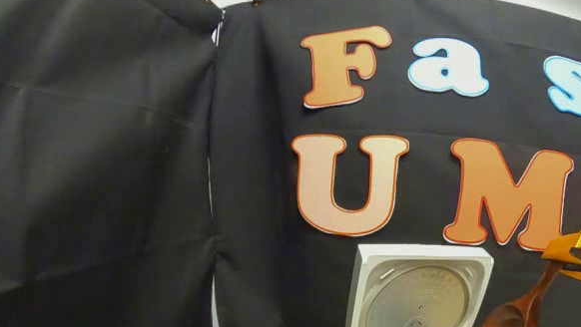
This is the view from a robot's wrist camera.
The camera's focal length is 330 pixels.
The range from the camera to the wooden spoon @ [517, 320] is 28 centimetres.
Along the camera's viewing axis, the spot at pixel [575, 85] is 66 centimetres out.
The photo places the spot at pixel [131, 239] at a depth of 66 centimetres.
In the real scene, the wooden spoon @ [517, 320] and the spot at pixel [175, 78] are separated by 99 centimetres, point to point.
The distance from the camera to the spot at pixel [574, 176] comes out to 62 centimetres.
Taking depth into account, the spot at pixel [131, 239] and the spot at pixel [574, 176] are 115 centimetres apart.
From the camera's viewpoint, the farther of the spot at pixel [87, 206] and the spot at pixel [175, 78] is the spot at pixel [175, 78].
